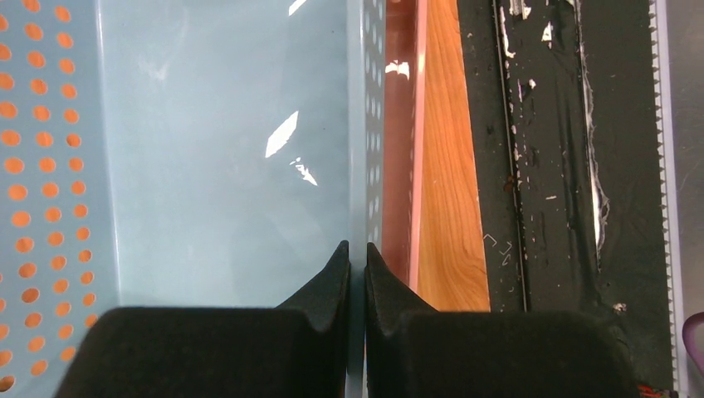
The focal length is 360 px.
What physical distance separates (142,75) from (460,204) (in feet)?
0.901

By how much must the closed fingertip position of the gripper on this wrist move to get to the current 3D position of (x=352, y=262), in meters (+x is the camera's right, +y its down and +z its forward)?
(-0.001, 0.001, -0.030)

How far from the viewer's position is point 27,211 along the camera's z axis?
197 millimetres

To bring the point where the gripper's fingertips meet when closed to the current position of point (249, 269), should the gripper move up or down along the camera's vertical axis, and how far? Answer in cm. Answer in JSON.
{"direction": "down", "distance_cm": 2.4}

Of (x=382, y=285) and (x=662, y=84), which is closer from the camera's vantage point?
(x=382, y=285)

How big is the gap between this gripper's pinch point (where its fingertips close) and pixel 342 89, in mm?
94

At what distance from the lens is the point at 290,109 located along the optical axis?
20.6 cm

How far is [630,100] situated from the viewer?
30.5 cm

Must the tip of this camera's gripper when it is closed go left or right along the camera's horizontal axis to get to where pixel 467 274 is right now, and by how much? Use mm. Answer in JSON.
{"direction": "right", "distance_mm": 107}

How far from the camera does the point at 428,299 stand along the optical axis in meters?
0.358

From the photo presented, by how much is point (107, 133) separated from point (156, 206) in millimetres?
57

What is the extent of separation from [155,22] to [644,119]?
1.257ft

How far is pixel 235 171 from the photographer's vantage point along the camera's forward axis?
0.219 meters

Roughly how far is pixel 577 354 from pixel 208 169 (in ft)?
0.736

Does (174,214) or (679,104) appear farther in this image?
(679,104)

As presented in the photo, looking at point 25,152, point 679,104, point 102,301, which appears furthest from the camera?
point 679,104

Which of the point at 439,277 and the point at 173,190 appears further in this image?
the point at 439,277

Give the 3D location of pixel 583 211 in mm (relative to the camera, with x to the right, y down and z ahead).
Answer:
(205, 8, 323)

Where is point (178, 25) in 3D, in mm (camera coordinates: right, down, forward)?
(-108, -107, 215)

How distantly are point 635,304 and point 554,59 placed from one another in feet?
0.768

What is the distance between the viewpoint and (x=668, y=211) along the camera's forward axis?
1.020ft

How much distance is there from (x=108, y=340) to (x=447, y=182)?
330mm

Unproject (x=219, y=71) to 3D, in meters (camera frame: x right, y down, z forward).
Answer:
(-0.083, -0.078, 0.213)

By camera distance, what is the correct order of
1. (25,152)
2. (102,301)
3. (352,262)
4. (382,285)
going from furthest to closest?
(102,301)
(25,152)
(352,262)
(382,285)

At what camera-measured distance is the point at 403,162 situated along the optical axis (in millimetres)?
345

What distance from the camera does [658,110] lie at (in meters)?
0.303

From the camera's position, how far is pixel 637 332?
0.325 m
